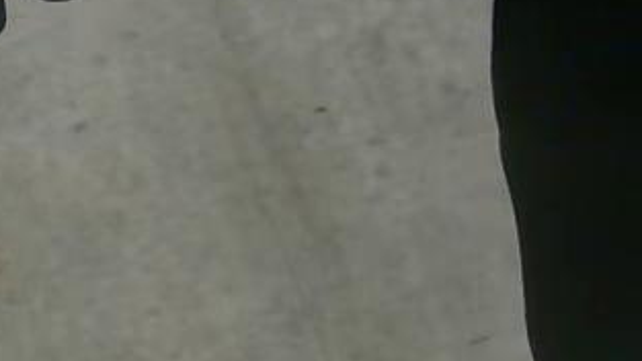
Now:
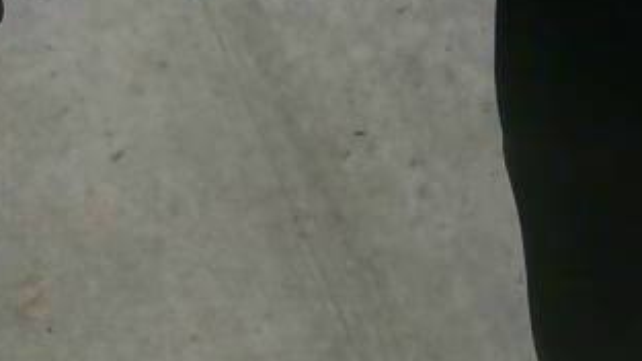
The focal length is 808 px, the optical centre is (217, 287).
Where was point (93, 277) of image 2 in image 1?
[54, 249]
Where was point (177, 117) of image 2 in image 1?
[140, 90]
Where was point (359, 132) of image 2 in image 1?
[321, 108]
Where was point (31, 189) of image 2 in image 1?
out of view
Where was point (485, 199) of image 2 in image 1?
[442, 179]
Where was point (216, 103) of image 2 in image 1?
[180, 77]
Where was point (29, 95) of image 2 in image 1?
out of view
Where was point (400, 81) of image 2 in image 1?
[364, 58]
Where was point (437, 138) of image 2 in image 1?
[398, 117]
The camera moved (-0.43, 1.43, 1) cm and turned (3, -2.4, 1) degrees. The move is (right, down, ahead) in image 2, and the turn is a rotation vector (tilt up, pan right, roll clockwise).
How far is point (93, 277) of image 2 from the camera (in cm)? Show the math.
In image 1: (54, 249)
Lens distortion: small
With the camera's turn undone = (54, 249) rotated by (-3, 2.4, -1) degrees = (89, 294)
Parallax in y = 294 - 277 = 17 px
Pixels from centre = 294 - 287 = 7 px
Depth = (focal length * move down - pixels from centre * move ahead) / parallax = (808 * 1.43 - 7 * 1) / 17 = (1155.44 - 7) / 17 = 1148.44 / 17 = 67.6 cm
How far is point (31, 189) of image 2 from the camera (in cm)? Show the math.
In image 1: out of view, so can't triangulate
Estimated depth ~ 68.5 cm
